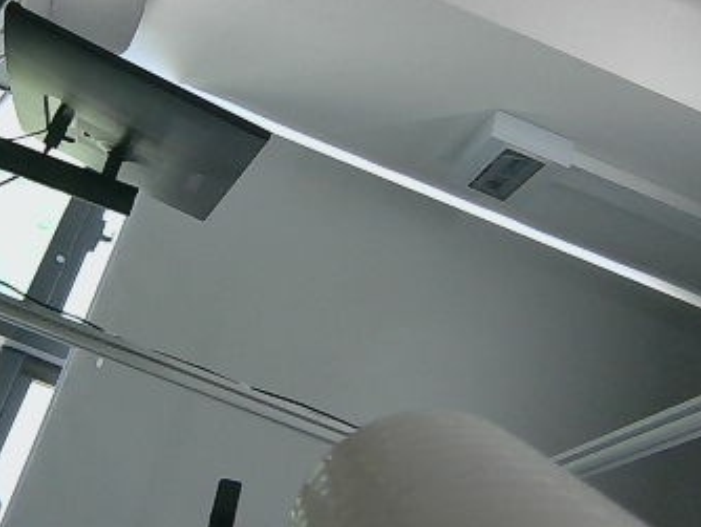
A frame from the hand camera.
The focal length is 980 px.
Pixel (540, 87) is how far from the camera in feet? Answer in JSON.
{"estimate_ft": 8.6}
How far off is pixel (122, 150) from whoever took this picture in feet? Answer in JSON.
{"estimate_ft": 4.1}
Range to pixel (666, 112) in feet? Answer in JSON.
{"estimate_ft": 8.5}
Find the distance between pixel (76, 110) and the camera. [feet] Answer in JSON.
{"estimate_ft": 3.9}
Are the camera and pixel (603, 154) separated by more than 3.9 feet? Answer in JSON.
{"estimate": true}
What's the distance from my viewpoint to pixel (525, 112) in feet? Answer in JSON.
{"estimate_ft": 8.9}
